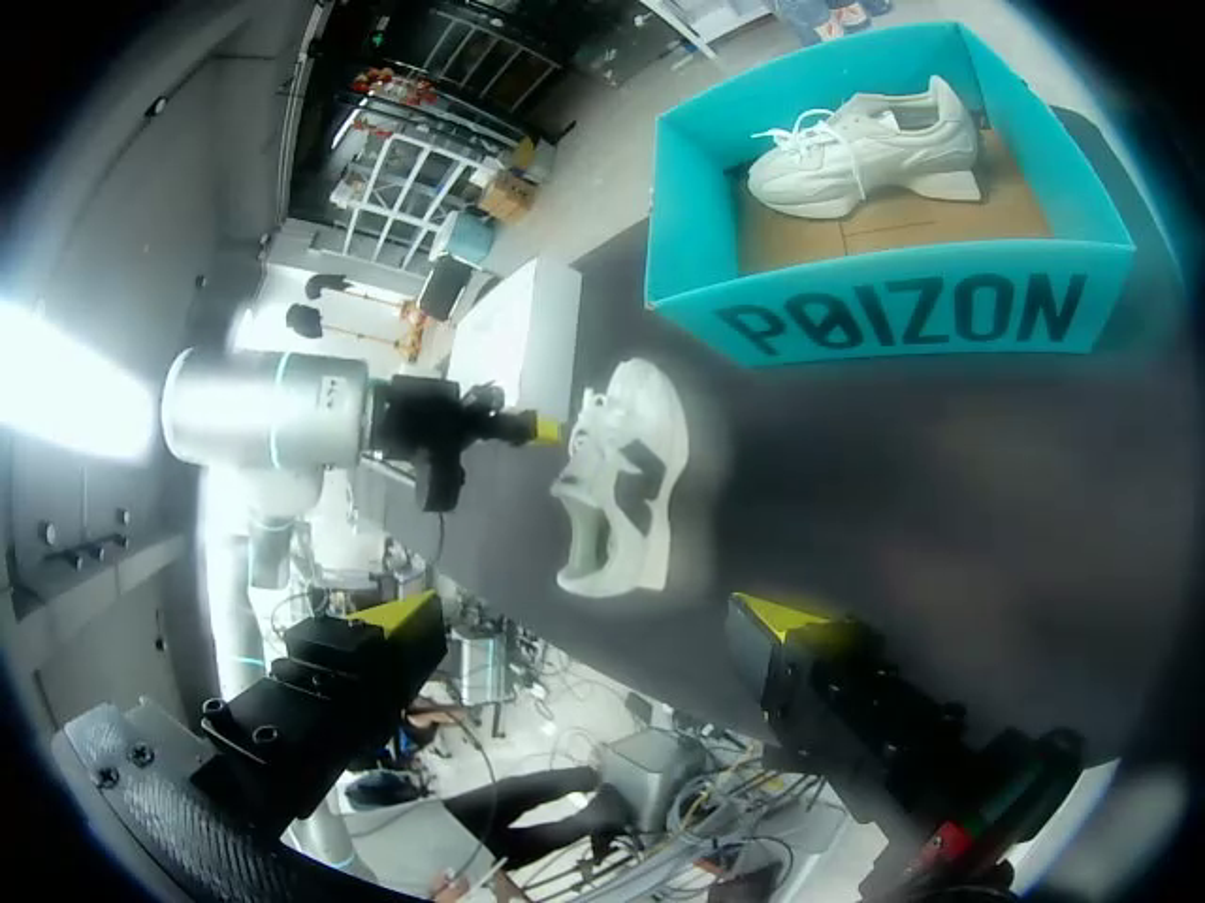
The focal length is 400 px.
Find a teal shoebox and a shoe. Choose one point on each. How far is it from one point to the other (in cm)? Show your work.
Teal shoebox: at (755, 320), depth ≈ 29.2 cm
Shoe: at (629, 443), depth ≈ 43.9 cm
Offset in the image plane ≈ 13.4 cm
Depth offset = 43.9 − 29.2 = 14.7 cm
Straight-line distance = √(offset in the image plane² + depth offset²) = √(13.4² + 14.7²) = 19.9 cm
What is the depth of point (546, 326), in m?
0.63
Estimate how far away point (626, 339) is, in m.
0.57
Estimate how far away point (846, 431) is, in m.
0.31
